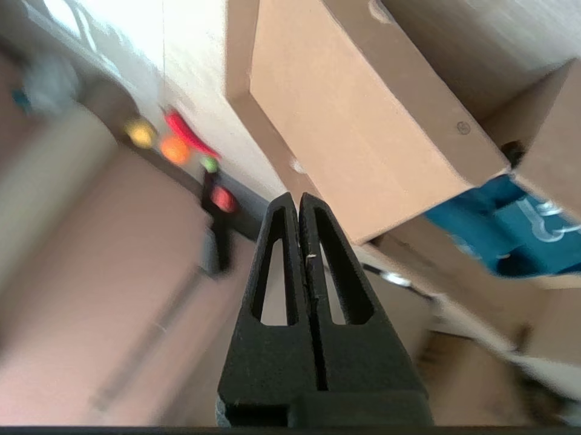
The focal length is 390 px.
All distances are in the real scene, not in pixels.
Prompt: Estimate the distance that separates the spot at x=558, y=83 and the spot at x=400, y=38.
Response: The vector from the spot at x=558, y=83 to the spot at x=400, y=38 has a length of 12.2cm.

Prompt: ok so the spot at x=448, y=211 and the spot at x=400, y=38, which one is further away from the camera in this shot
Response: Given the spot at x=448, y=211 and the spot at x=400, y=38, the farther one from the lens is the spot at x=448, y=211.

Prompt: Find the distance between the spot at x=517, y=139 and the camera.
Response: Along the camera's viewing axis, the spot at x=517, y=139 is 31.1cm out.

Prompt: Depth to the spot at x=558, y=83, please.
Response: Looking through the camera, the spot at x=558, y=83 is about 29.9cm away.

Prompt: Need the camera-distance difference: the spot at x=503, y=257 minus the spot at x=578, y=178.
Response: The depth gap between the spot at x=578, y=178 and the farther spot at x=503, y=257 is 19.8cm.

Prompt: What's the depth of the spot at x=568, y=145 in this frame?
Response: From the lens, the spot at x=568, y=145 is about 29.1cm away.

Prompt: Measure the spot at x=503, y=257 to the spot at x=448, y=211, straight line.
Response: The vector from the spot at x=503, y=257 to the spot at x=448, y=211 has a length of 8.4cm.

